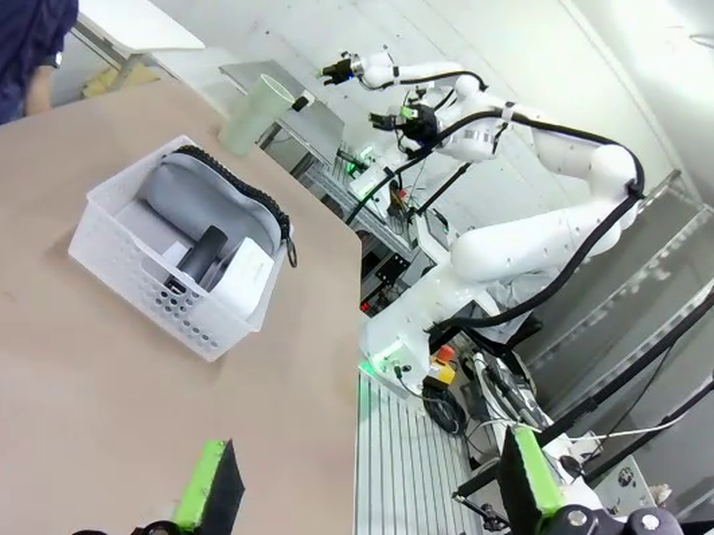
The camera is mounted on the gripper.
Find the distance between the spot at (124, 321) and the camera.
~435 millimetres
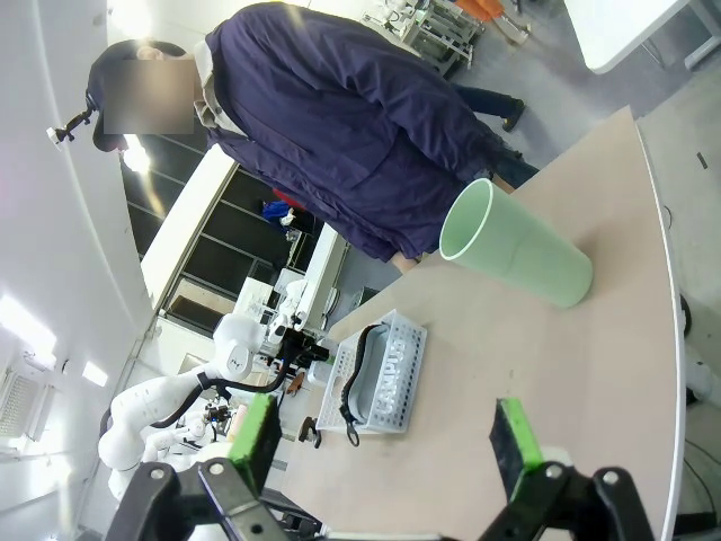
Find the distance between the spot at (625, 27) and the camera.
~443 millimetres
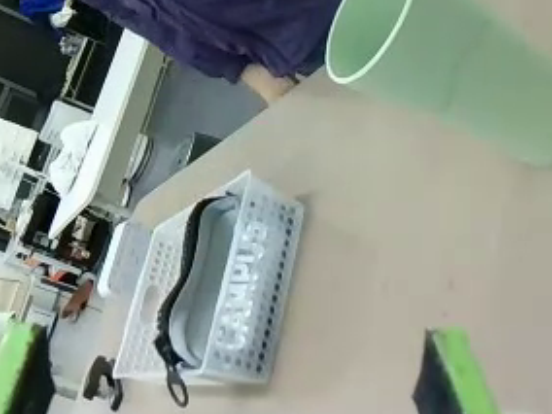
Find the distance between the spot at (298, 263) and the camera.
~709 millimetres
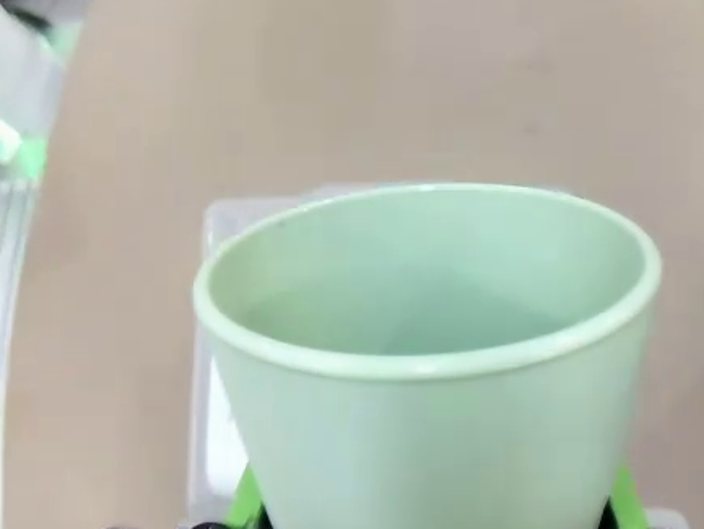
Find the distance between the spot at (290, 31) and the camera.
~477 millimetres
